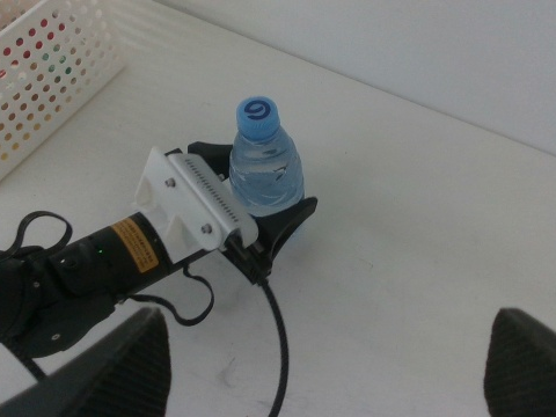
Pixel <194, 103> has a depth from the camera of 63.6 cm.
Depth comparison of pixel <192, 199> and pixel <189, 387>: the farther is pixel <189, 387>.
Of pixel <133, 63> and pixel <410, 364>, the one in front from the camera's view is pixel <410, 364>.
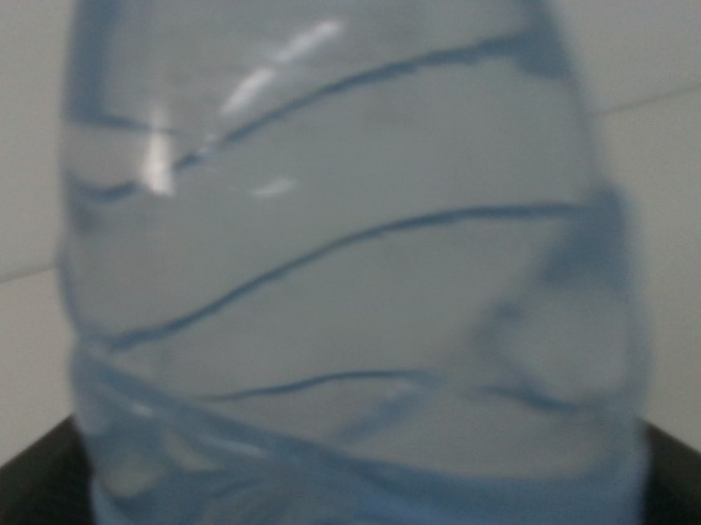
Pixel <489, 26> has a depth from the camera of 32.7 cm.
Depth comparison of pixel <700, 457> and pixel <250, 145>: the farther is pixel <250, 145>.
Of pixel <672, 317> and pixel <193, 398>, the one in front from the camera's view is pixel <193, 398>.
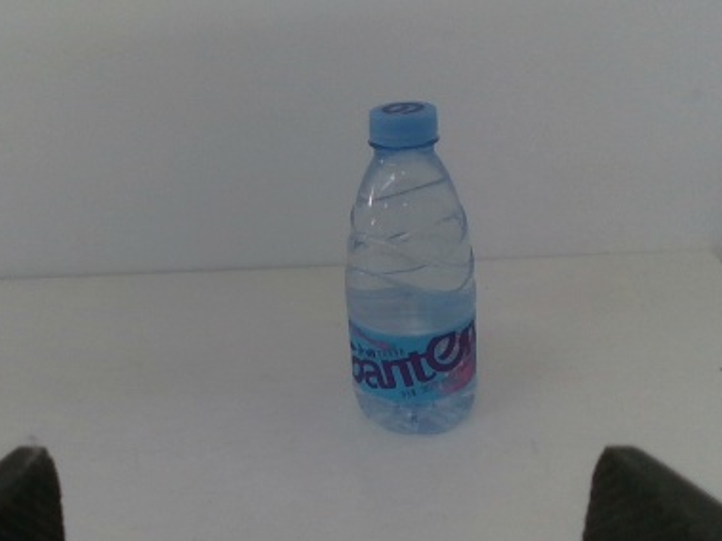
Pixel <69, 170> has a depth from the camera of 63.4 cm.
Depth comparison of pixel <515, 534> and pixel <477, 138>: the farther is pixel <477, 138>.
Of pixel <439, 235> and pixel <164, 82>, the one in front from the camera's view is pixel <439, 235>.
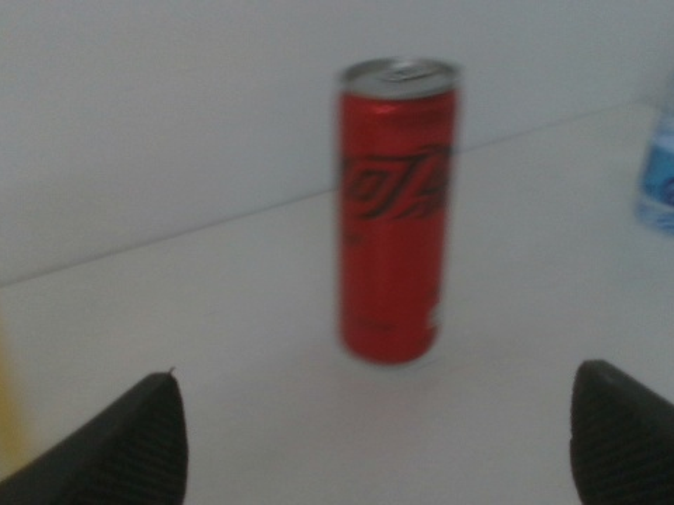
Pixel <216, 100> has a depth from the camera of 44.5 cm.
Depth comparison of pixel <475, 282> and pixel <552, 105>: the farther is pixel <552, 105>.
Of pixel <145, 448> and pixel <358, 257>, the one in front from the camera's view is pixel <145, 448>.
